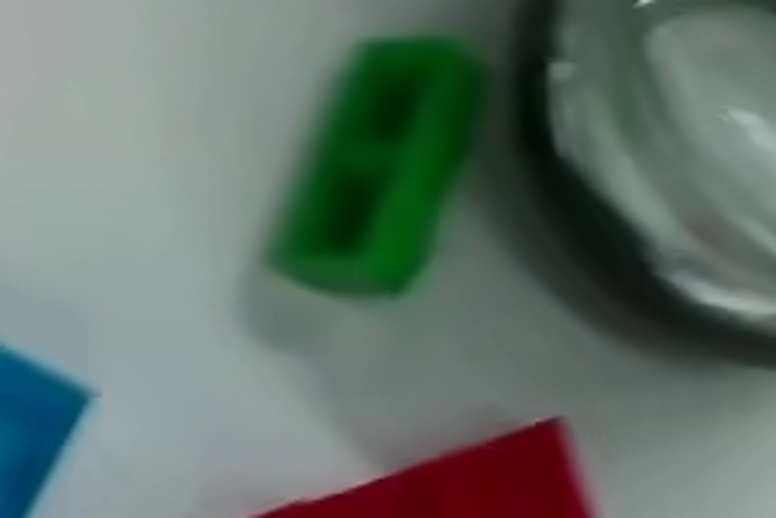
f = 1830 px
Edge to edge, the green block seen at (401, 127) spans 18 mm.
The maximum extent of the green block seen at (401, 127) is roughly 34 mm.
